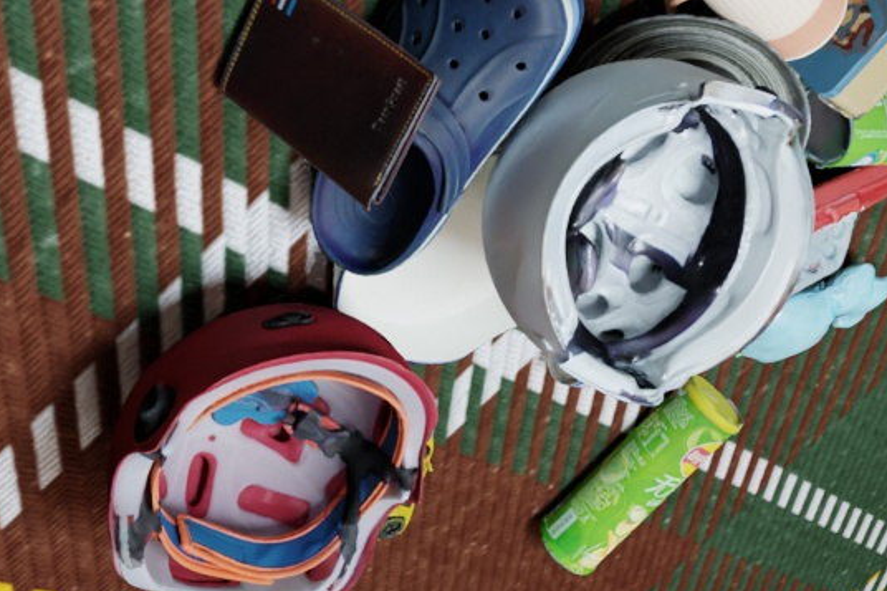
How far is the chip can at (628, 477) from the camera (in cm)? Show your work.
Opposite edges: (551, 558), (725, 397)
Actual size across the view ≈ 22.6 cm
Size in the image = √((725 - 551)² + (558 - 397)²) = 237 px
Focal length ≈ 1520 px
Distance from the camera = focal length · actual size / size in the image = 1520 · 22.6 / 237 = 144.9 cm
